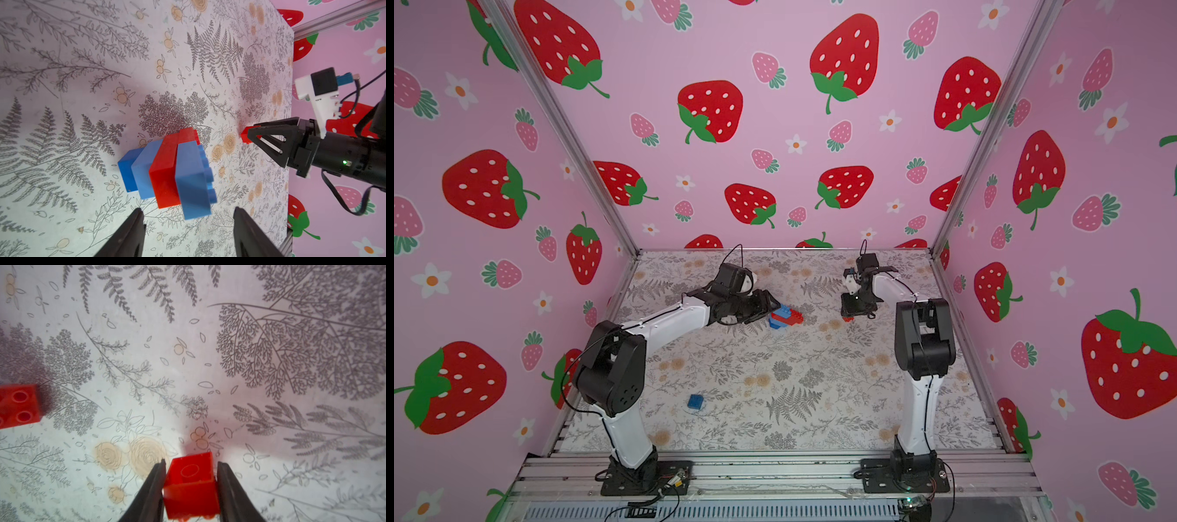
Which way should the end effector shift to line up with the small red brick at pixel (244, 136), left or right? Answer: Right
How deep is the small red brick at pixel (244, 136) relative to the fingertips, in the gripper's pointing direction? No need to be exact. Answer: 0.21 m
